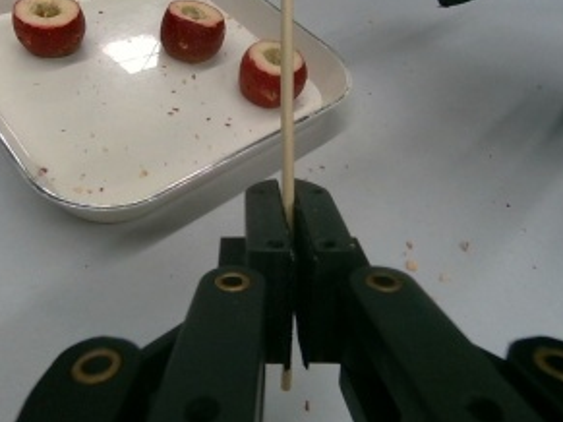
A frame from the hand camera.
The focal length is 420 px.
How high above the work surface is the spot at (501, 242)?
0.0 centimetres.
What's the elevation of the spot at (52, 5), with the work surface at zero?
2.0 centimetres.
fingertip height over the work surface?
3.8 centimetres.
